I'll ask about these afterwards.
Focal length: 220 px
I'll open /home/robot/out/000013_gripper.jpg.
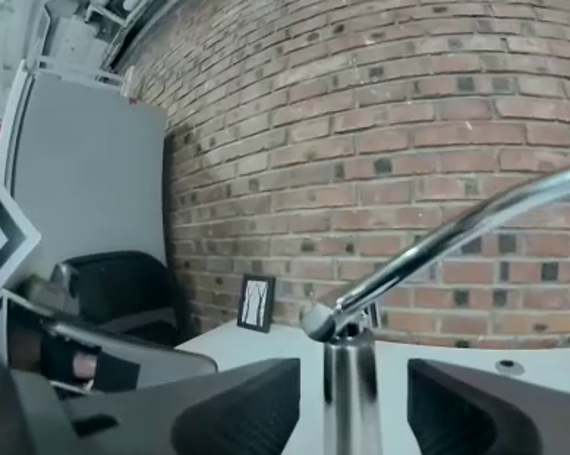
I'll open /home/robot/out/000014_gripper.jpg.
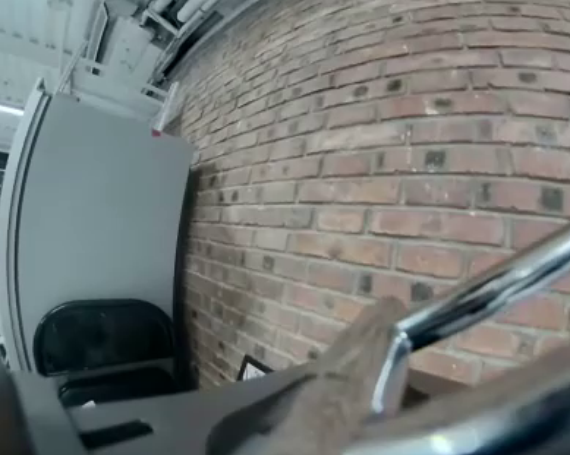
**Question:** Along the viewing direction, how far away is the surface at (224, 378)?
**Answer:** about 24.8 in

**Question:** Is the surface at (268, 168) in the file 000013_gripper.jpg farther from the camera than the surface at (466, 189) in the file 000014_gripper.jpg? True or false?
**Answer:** true

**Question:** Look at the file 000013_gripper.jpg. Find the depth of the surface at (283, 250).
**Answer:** about 23.2 in

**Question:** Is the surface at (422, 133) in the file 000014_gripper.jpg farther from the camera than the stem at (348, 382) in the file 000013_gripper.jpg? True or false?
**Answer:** true

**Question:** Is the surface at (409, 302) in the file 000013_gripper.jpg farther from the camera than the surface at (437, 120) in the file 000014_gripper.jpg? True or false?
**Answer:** true

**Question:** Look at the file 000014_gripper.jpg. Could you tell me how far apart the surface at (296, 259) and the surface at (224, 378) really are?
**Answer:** about 19.2 in

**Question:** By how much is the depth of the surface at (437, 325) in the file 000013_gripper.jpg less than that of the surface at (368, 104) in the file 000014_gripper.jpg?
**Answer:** 2.3 in

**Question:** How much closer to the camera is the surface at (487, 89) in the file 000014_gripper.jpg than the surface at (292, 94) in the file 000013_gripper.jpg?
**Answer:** 12.2 in

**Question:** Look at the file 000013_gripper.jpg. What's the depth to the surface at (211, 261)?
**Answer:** about 30.0 in

